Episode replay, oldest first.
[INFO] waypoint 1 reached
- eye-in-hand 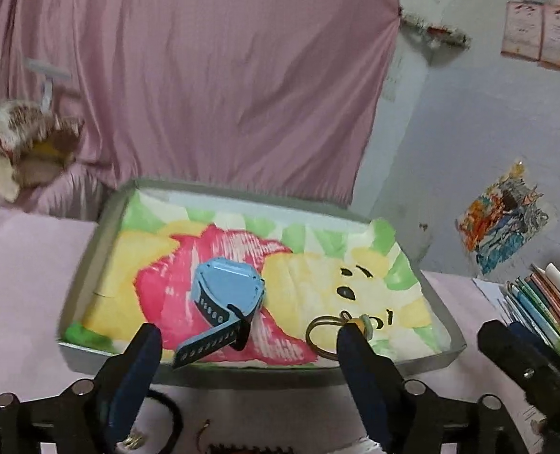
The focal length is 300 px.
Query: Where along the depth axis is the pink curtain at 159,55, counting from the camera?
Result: Somewhere near 0.925 m.
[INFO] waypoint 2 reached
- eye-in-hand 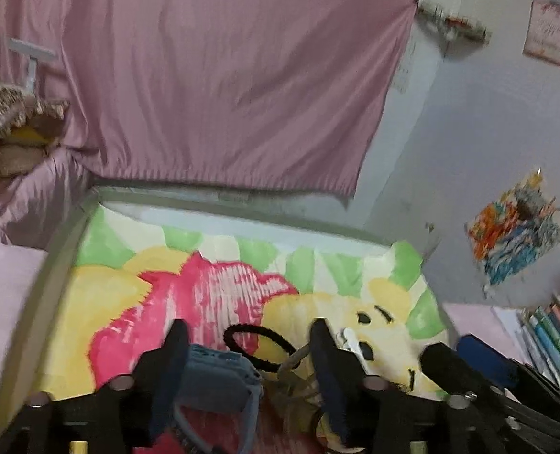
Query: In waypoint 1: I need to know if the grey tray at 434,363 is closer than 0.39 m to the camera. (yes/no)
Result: Yes
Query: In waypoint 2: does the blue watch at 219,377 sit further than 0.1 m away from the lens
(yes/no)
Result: Yes
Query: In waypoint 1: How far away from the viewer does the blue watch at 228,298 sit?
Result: Close to 0.203 m.
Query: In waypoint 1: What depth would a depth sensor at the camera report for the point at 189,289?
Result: About 0.248 m.
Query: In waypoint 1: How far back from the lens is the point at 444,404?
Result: The depth is 0.063 m.
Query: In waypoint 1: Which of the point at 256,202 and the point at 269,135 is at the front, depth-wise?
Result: The point at 256,202 is closer.
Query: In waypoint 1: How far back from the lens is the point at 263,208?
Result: 0.391 m from the camera.
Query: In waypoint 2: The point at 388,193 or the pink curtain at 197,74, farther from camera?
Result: My answer is the point at 388,193.
